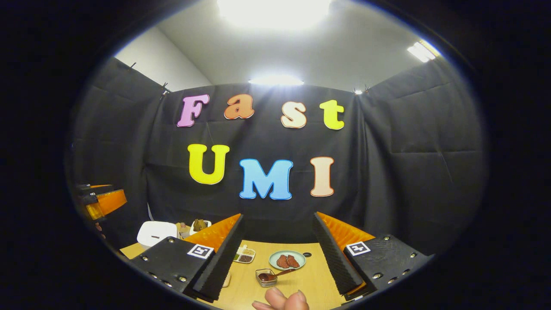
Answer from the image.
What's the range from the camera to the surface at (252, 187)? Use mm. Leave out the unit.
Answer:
877
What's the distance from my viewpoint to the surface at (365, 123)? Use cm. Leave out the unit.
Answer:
95.7
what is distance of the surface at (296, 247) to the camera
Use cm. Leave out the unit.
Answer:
71.9
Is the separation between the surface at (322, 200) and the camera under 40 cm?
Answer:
Nope.
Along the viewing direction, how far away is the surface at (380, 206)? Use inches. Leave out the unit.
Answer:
28.0
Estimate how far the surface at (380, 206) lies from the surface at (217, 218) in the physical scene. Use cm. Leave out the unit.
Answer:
116.5
